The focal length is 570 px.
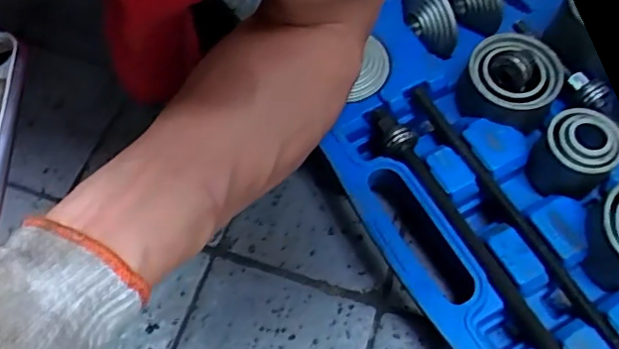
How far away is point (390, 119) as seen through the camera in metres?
0.523

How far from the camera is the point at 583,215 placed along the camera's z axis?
1.565 ft

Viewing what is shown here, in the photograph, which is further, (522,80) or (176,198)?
(522,80)

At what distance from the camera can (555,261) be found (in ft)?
1.491

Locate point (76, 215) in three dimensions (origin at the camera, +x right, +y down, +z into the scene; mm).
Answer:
(-109, 19, 270)

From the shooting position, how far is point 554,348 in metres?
0.420

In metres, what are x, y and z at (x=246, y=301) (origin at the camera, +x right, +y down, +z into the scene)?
(-0.054, 0.110, 0.494)

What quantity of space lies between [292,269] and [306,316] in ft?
0.141

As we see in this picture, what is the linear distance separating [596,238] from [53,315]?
0.381 metres

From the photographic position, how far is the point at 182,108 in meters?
0.324

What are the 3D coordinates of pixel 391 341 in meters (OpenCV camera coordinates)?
(0.068, 0.140, 0.478)

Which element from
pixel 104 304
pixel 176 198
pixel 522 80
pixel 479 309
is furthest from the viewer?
pixel 522 80

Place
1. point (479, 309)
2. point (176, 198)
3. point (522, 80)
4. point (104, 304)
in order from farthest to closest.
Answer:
point (522, 80) → point (479, 309) → point (176, 198) → point (104, 304)

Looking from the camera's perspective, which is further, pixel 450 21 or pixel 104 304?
pixel 450 21

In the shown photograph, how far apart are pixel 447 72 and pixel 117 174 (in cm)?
36.1

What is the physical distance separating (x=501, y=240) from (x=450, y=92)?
157 millimetres

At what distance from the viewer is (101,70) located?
0.596 meters

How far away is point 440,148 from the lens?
508 mm

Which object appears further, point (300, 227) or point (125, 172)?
point (300, 227)

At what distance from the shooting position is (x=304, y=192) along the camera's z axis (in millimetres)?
536

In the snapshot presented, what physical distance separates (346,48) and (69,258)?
0.209 meters

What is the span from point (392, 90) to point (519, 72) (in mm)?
112

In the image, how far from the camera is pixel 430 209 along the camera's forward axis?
0.465m
